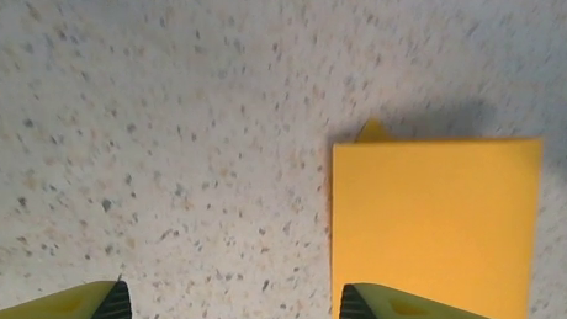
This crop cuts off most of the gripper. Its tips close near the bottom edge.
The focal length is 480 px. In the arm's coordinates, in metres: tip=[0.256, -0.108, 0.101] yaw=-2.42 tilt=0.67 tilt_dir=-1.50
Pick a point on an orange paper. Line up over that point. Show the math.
Orange paper: at (434, 216)
Where the gripper would land: (128, 234)
Offset right in the image ~ 0.130 m
Offset up in the image ~ 0.002 m
Image right, in the arm's axes = (cos(yaw), sin(yaw)) = (cos(-2.42), sin(-2.42)) = (-0.751, -0.661)
Image up, in the arm's axes = (-sin(yaw), cos(yaw)) = (0.661, -0.751)
Move = offset right * image right + offset up * image up = 0.130 * (-0.751, -0.661) + 0.002 * (0.661, -0.751) = (-0.096, -0.087) m
New position = tip + move = (0.256, -0.108) + (-0.096, -0.087) = (0.160, -0.195) m
Length of the move = sqrt((-0.096)**2 + (-0.087)**2) = 0.130 m
Already lined up (within 0.02 m)? 0.130 >= 0.02, so no
